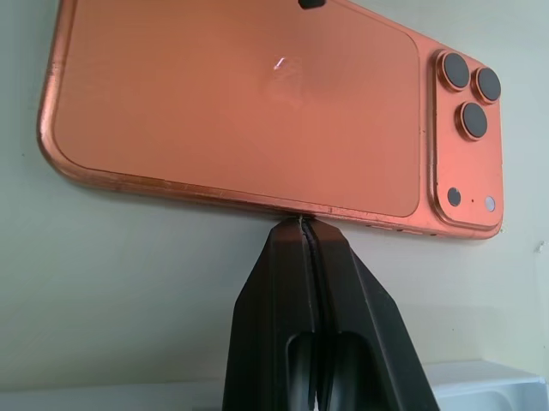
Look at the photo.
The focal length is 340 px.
If I'm looking through this camera, how far away is pixel (x=154, y=199)? 9.0 centimeters from the camera.
Can you estimate how far pixel (x=480, y=182) is from pixel (x=51, y=104)? It's about 13.9 centimeters.
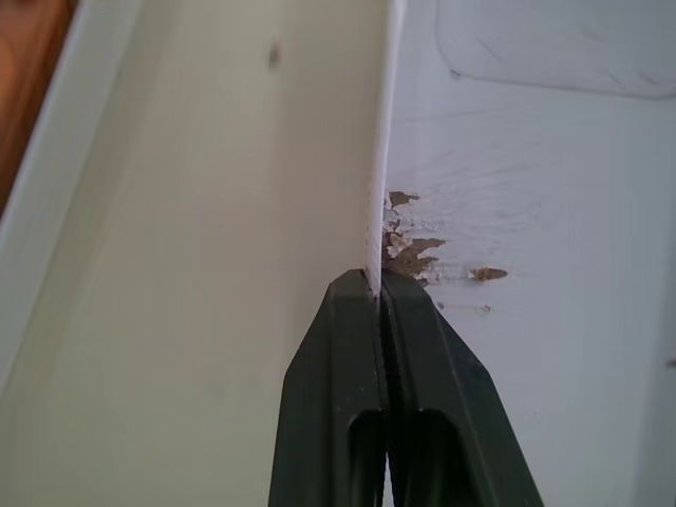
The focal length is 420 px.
If I'm looking through this camera, how far away is pixel (x=459, y=85)? 11.2 centimeters from the camera.
Can you estimate how far pixel (x=491, y=109) is from pixel (x=459, y=85)? It's about 1.1 centimeters.
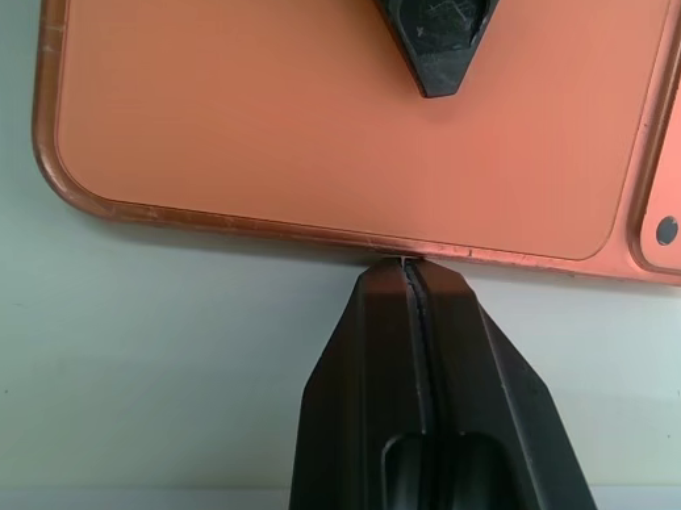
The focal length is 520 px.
If I'm looking through this camera, how far away is pixel (x=124, y=371)? 8.8 centimeters from the camera.
Can you estimate how far pixel (x=208, y=57) is from pixel (x=204, y=288)? It's about 3.9 centimeters.
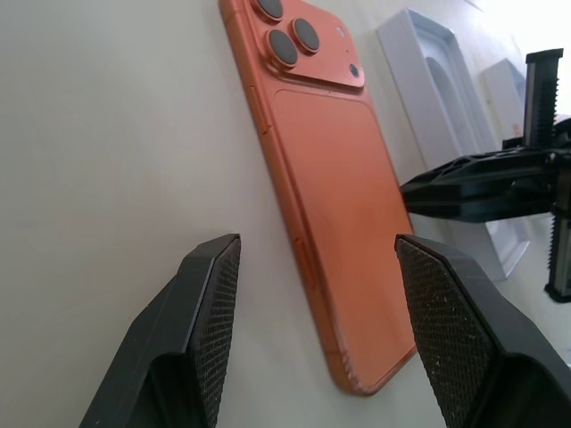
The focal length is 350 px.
If I'm looking through this camera, how far away is pixel (x=375, y=370)? 12.8 centimeters from the camera.
Can you estimate how far pixel (x=274, y=251) is from pixel (x=511, y=182)? It's about 12.6 centimeters.
